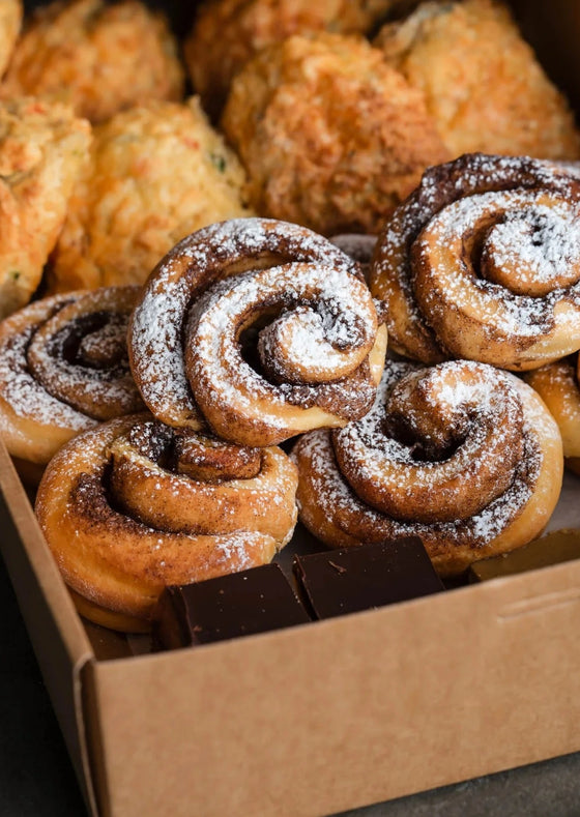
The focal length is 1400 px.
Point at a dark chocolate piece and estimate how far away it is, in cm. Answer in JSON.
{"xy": [226, 608], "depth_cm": 34.3}
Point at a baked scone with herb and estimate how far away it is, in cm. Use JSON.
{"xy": [329, 134], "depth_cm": 49.1}
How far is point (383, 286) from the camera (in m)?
0.41
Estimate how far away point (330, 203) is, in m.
0.49
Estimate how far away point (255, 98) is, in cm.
50.2
